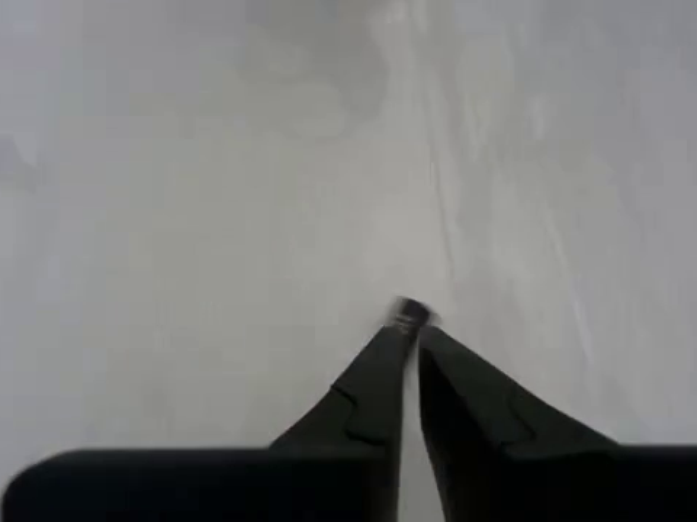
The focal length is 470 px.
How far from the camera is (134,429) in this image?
157 millimetres

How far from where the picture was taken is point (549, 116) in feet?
0.652

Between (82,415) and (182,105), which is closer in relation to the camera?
(82,415)

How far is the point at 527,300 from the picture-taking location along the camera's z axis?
6.71 inches

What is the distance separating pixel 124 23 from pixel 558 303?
22.5 cm

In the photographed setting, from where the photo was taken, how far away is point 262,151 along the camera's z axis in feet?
0.637

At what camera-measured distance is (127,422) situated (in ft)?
0.518

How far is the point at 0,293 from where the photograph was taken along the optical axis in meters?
0.174

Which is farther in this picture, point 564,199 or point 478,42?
point 478,42

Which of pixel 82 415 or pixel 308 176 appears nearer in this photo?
pixel 82 415

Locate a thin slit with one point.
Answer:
[408, 332]

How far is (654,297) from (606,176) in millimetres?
53

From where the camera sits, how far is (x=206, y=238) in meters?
0.181

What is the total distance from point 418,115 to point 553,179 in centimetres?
6.2

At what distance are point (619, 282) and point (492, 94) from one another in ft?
0.310

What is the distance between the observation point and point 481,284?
17.3 cm

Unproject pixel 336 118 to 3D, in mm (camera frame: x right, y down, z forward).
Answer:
(-5, -60, 199)

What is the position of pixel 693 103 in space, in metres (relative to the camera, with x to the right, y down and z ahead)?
(0.153, -0.070, 0.201)
